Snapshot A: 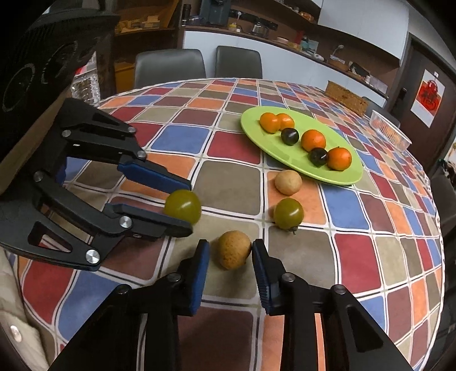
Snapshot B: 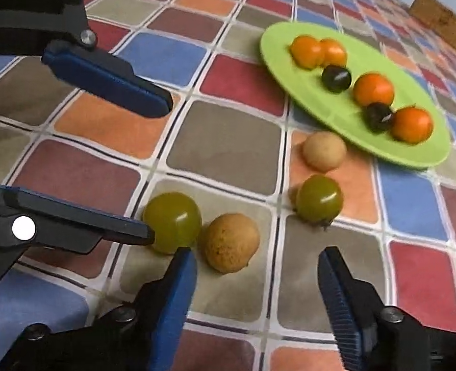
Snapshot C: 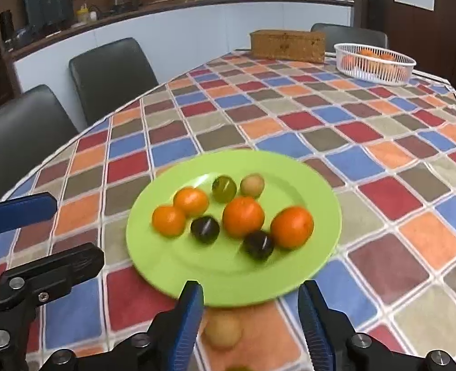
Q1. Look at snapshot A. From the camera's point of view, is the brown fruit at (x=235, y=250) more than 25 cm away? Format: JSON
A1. {"value": false}

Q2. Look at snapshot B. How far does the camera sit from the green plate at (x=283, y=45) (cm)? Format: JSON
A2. {"value_cm": 28.1}

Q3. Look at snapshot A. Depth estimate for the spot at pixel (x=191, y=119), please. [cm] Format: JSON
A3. {"value_cm": 27.0}

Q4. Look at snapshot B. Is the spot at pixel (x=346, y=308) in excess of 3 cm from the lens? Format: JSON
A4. {"value": true}

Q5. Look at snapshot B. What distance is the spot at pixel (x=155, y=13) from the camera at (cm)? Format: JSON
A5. {"value_cm": 29.0}

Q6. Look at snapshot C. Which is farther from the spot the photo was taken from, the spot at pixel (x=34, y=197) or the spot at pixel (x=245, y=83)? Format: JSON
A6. {"value": "spot at pixel (x=245, y=83)"}

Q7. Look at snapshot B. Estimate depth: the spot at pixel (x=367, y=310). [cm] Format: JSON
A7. {"value_cm": 7.6}

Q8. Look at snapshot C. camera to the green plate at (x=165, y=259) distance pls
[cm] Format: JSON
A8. {"value_cm": 24.3}

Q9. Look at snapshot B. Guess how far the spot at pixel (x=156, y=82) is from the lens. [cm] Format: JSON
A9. {"value_cm": 22.0}

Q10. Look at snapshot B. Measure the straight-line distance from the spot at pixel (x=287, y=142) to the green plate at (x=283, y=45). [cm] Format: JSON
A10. {"value_cm": 12.4}

